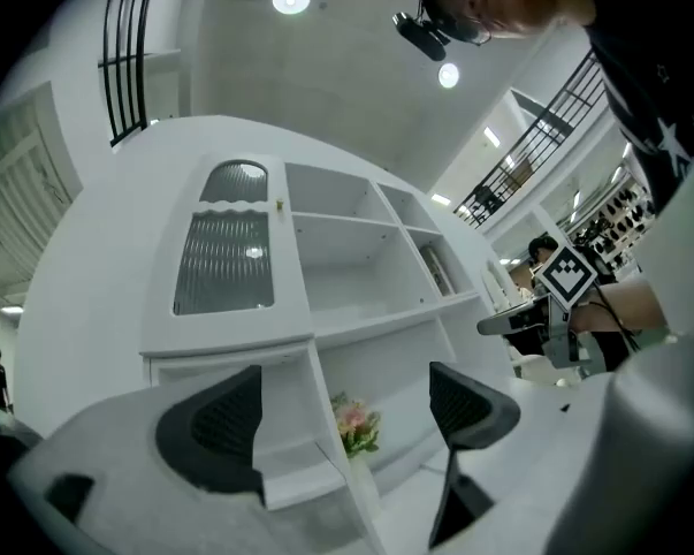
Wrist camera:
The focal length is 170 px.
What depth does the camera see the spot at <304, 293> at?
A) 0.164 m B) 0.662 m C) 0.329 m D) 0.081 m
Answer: C
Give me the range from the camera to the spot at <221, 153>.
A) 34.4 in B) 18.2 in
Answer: B
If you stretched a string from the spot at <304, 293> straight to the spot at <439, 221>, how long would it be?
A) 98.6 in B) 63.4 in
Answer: B
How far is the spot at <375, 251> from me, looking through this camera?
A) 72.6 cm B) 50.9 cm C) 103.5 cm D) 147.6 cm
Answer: A
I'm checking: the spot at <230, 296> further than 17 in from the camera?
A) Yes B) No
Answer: B
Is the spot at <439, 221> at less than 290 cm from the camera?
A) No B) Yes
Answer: B
